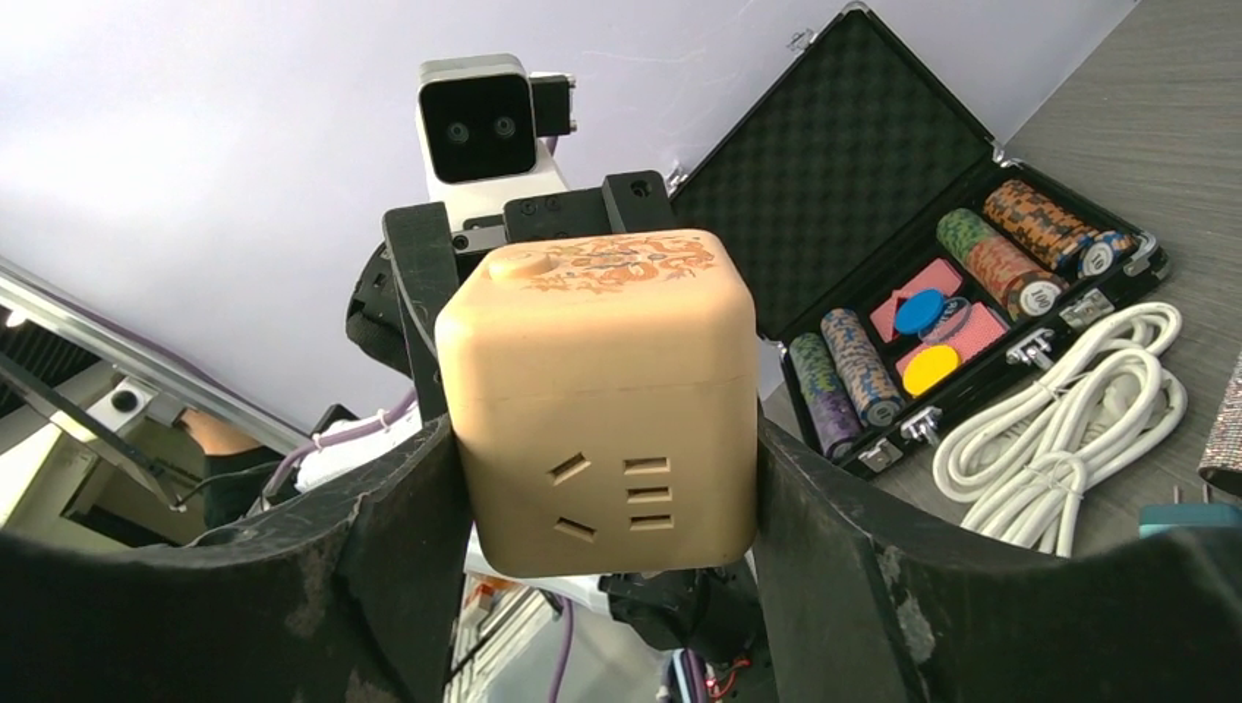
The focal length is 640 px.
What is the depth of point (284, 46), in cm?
62.1
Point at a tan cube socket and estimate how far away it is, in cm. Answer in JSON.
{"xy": [596, 350], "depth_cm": 10.8}
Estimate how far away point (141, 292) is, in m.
0.702
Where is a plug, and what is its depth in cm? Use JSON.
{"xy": [1204, 513], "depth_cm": 32.1}
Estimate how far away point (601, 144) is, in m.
0.688
